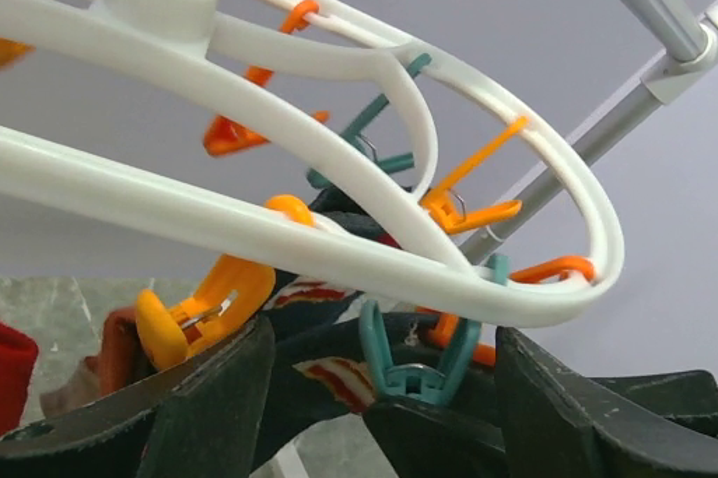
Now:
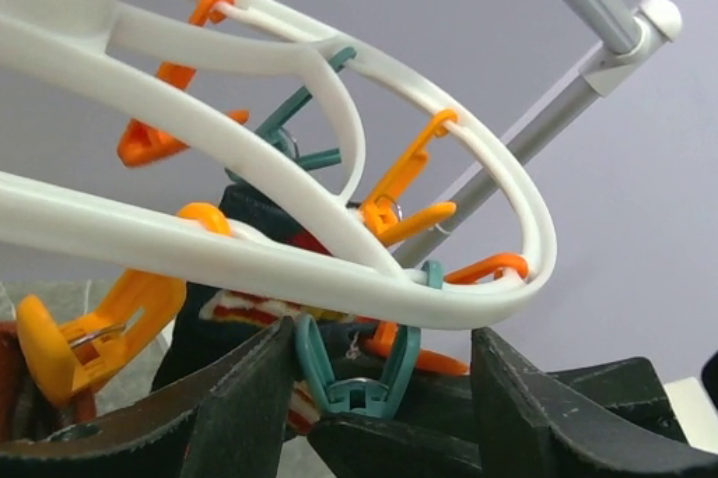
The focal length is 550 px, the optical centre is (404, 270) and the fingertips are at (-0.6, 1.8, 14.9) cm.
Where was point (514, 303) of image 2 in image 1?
[579, 305]
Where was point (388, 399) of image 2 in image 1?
[443, 387]
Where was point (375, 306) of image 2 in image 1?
[444, 300]
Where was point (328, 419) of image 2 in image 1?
[384, 401]
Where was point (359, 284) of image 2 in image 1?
[429, 278]
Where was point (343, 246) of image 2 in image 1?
[414, 241]
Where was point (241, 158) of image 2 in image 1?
[322, 156]
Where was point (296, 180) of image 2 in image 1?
[371, 178]
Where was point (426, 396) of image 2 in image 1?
[477, 387]
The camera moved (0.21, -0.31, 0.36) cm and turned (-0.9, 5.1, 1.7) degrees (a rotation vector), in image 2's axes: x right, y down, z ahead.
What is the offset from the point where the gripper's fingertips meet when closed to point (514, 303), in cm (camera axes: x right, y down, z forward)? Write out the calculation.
In image 1: (579, 305)
Lens distortion: too large to triangulate
Depth by eye ≈ 15.2 cm
Right of the camera = (x - centre x) × depth / focal length = (514 - 404) × 15.2 / 550 = 3.0 cm
Down from the camera = (y - centre y) × depth / focal length = (303 - 270) × 15.2 / 550 = 0.9 cm
From the fingertips = (right, down, depth) - fingertips = (3.0, 0.9, 15.2) - (-0.6, 1.8, 14.9) = (3.6, -0.9, 0.3) cm
Would closing now pinch that exact spot? maybe
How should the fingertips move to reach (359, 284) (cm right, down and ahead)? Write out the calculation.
In image 1: (429, 278)
Lens distortion: too large to triangulate
Depth by eye ≈ 13.1 cm
Right of the camera = (x - centre x) × depth / focal length = (359 - 404) × 13.1 / 550 = -1.1 cm
Down from the camera = (y - centre y) × depth / focal length = (284 - 270) × 13.1 / 550 = 0.3 cm
From the fingertips = (right, down, depth) - fingertips = (-1.1, 0.3, 13.1) - (-0.6, 1.8, 14.9) = (-0.5, -1.5, -1.8) cm
Would closing now pinch that exact spot? no
